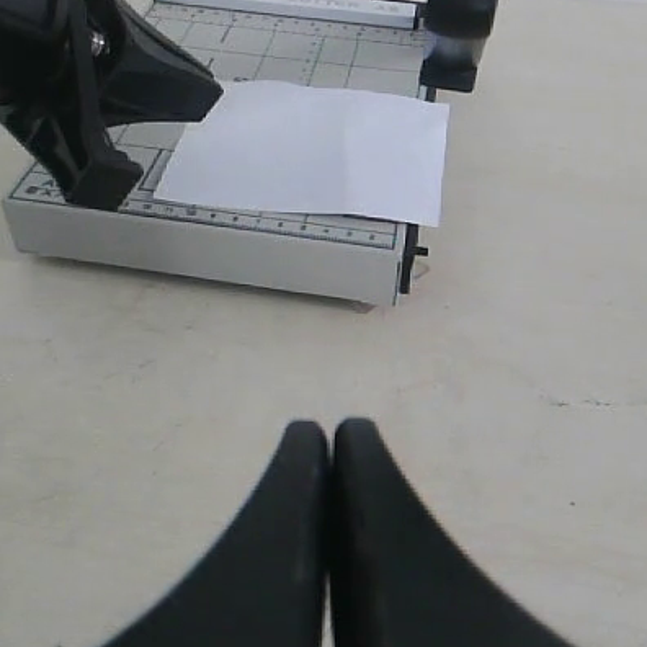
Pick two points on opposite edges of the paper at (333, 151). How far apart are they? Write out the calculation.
True size ≈ 13.0 cm
Edges: (180, 139), (445, 161)
Size in pixels = √((445 - 180)² + (161 - 139)²) = 266 px
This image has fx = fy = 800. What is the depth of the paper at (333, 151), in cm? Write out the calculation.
Depth = focal length · true size / size in pixels = 800 · 13.0 / 266 = 39.1 cm
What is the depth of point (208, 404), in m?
0.33
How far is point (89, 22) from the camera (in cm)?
31.2
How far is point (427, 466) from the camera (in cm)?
30.7
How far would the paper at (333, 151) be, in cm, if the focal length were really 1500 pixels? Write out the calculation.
Depth = focal length · true size / size in pixels = 1500 · 13.0 / 266 = 73.3 cm
